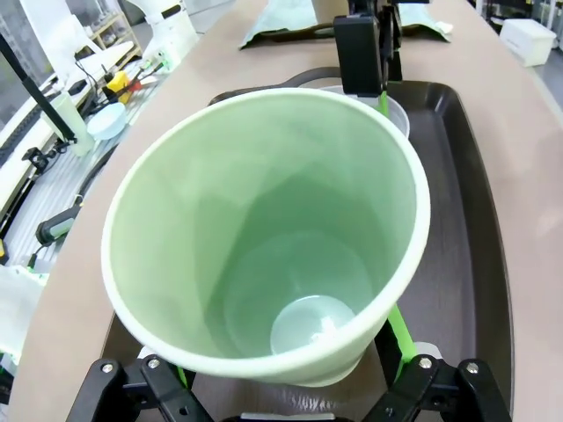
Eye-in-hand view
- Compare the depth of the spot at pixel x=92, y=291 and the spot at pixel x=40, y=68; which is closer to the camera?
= spot at pixel x=92, y=291
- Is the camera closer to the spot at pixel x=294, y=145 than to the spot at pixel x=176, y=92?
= yes
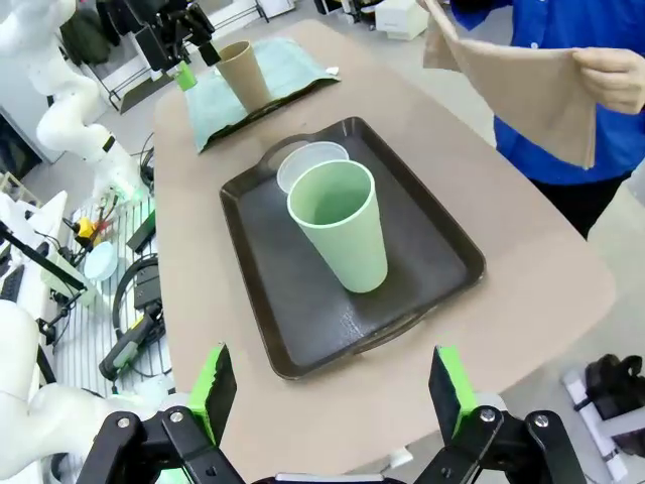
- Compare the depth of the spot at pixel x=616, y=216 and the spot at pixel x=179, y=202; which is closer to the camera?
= spot at pixel x=179, y=202
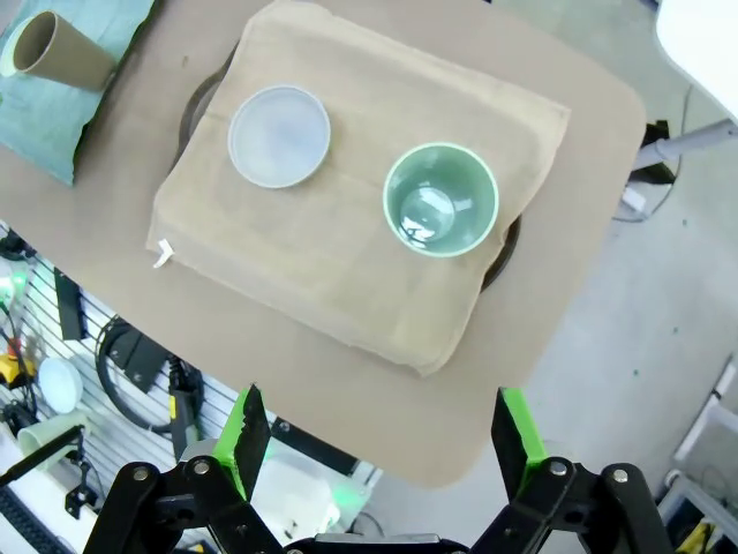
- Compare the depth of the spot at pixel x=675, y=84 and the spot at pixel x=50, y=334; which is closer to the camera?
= spot at pixel x=50, y=334
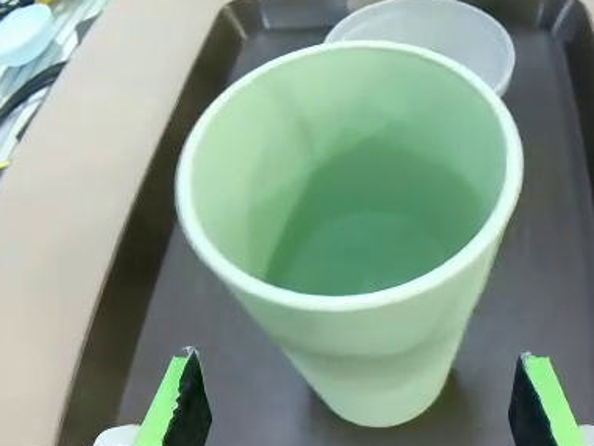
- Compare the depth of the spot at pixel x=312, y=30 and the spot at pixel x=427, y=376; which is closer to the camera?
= spot at pixel x=427, y=376
